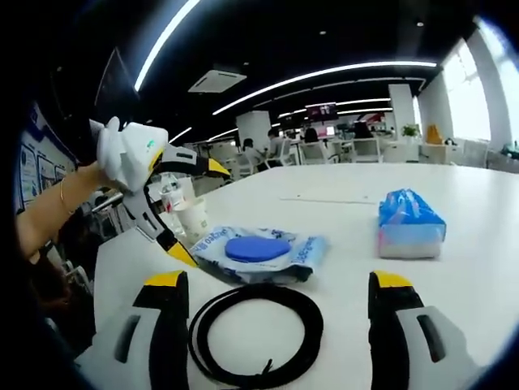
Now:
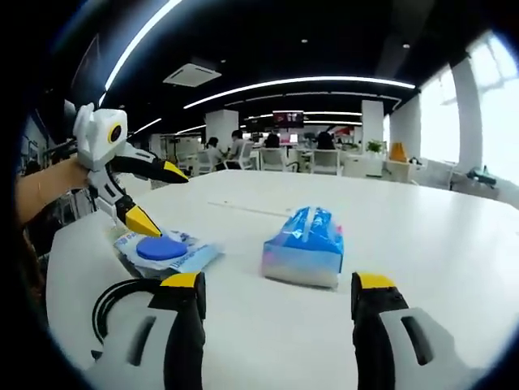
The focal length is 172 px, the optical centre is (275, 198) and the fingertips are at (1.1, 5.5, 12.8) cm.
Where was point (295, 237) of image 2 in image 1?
[407, 215]
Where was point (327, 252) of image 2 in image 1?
[434, 224]
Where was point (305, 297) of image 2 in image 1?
[420, 269]
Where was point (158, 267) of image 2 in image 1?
[273, 268]
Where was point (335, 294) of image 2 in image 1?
[440, 262]
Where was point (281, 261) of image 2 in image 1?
[397, 239]
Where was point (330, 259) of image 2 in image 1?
[437, 230]
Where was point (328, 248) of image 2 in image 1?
[434, 220]
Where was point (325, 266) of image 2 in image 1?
[433, 238]
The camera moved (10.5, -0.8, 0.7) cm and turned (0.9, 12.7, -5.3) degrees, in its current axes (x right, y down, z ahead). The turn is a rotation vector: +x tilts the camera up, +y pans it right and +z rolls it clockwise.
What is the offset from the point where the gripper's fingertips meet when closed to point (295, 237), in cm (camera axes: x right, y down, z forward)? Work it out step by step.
Same point in image 1: (407, 215)
Lens distortion: too large to triangulate
Estimated depth ~ 19.6 cm
Right of the camera ~ 2.4 cm
Down from the camera ~ 4.6 cm
Offset = (right, down, depth) - fingertips = (2.4, 4.6, 19.6) - (1.1, 5.5, 12.8) = (1.3, -0.9, 6.8) cm
Between the fingers? no
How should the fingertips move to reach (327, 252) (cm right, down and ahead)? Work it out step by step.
Same point in image 1: (434, 224)
Lens distortion: too large to triangulate
Estimated depth ~ 18.0 cm
Right of the camera ~ 5.8 cm
Down from the camera ~ 6.1 cm
Offset = (right, down, depth) - fingertips = (5.8, 6.1, 18.0) - (1.1, 5.5, 12.8) = (4.7, 0.6, 5.2) cm
Between the fingers? no
